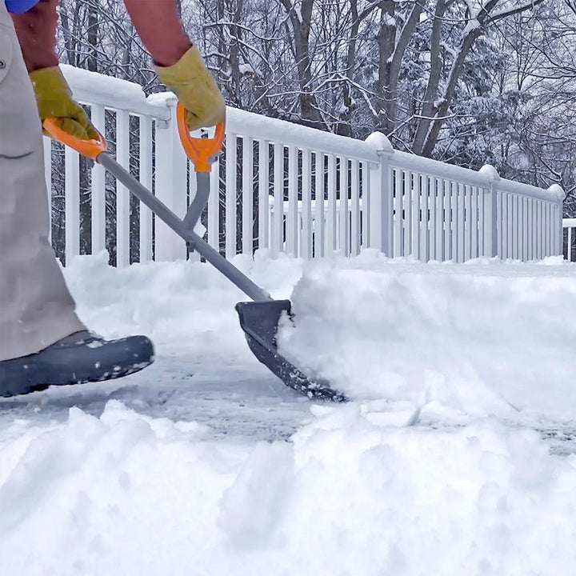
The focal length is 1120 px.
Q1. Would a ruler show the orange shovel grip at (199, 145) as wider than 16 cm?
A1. no

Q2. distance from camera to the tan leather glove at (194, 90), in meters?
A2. 2.530 m

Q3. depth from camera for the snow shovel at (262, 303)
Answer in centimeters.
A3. 249.1 cm

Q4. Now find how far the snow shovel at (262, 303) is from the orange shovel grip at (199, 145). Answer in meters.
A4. 0.461 m

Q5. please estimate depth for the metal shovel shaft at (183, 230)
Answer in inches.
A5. 108.6 in

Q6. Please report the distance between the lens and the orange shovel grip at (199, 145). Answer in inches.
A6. 106.3 in

